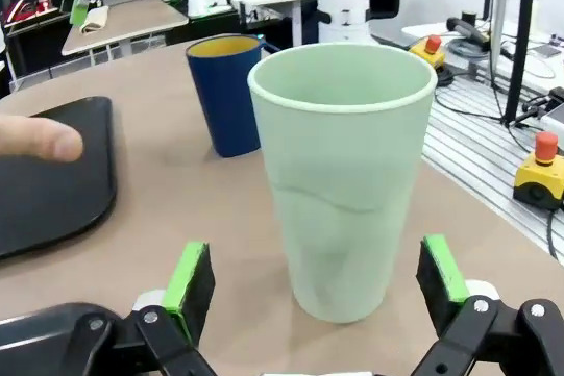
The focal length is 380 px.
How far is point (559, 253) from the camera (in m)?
0.425
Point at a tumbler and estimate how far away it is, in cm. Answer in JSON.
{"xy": [342, 189], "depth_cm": 15.8}
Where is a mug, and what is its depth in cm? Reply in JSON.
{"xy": [227, 100], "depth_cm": 36.6}
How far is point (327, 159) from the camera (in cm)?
15.0
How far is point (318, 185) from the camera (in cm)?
15.9
